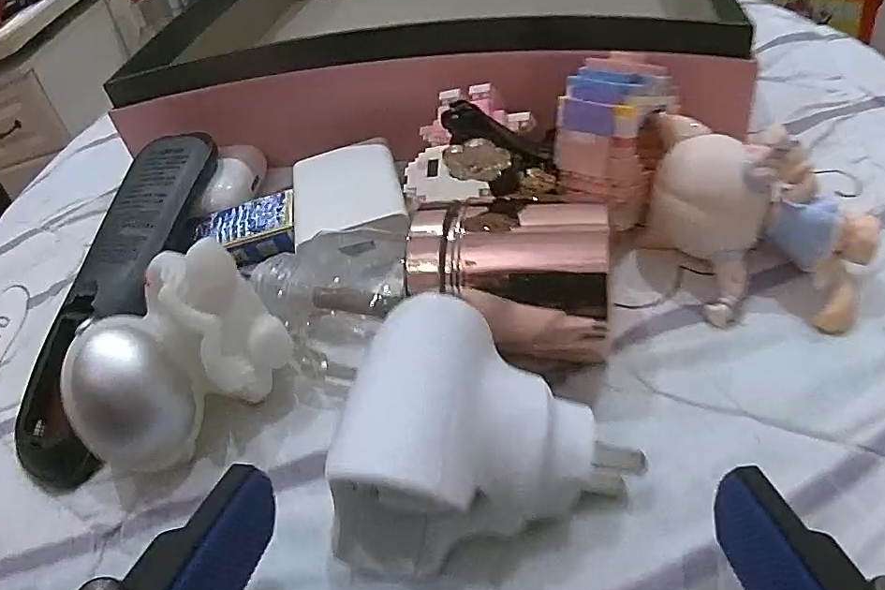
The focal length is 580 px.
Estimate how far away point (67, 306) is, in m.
0.171
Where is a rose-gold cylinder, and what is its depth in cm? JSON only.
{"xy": [530, 267], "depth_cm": 14.2}
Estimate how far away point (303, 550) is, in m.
0.133
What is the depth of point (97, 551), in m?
0.133
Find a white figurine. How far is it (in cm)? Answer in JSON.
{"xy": [135, 376], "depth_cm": 13.6}
